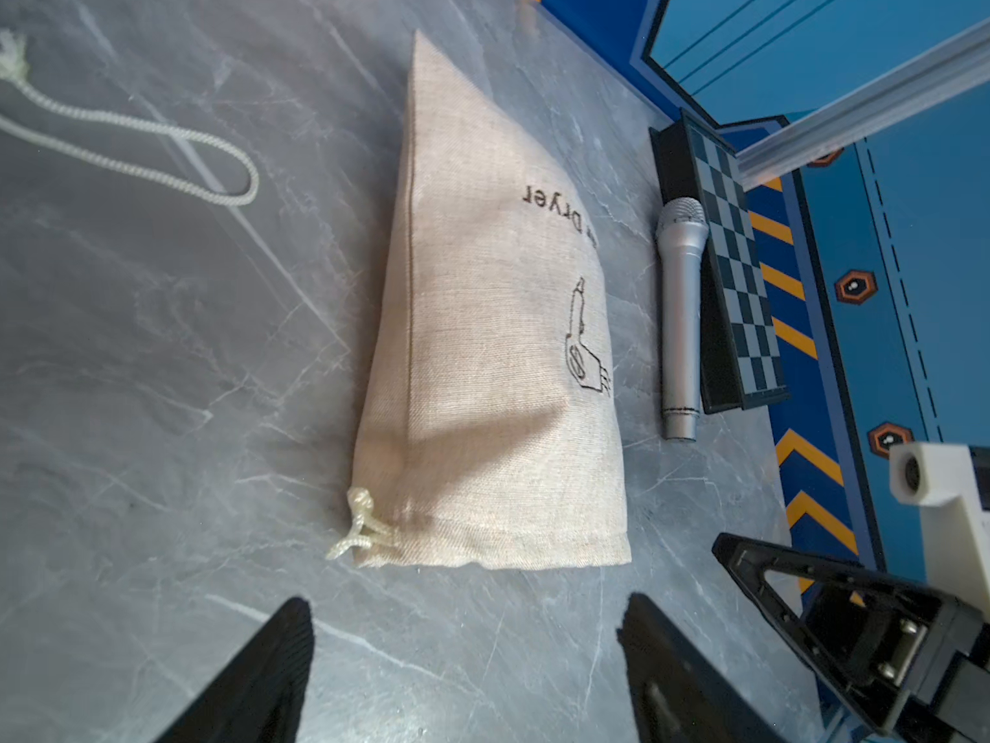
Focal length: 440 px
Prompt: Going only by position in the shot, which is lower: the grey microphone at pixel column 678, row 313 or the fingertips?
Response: the fingertips

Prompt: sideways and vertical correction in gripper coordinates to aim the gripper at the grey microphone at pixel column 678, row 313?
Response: right by 20.1 cm, then down by 5.4 cm

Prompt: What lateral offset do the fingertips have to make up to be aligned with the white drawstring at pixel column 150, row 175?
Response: left by 13.2 cm

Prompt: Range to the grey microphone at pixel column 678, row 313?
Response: 41.9 cm

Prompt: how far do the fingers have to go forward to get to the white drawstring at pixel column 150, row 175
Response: 13.3 cm

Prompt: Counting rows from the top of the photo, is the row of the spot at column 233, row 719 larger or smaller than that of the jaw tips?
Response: larger

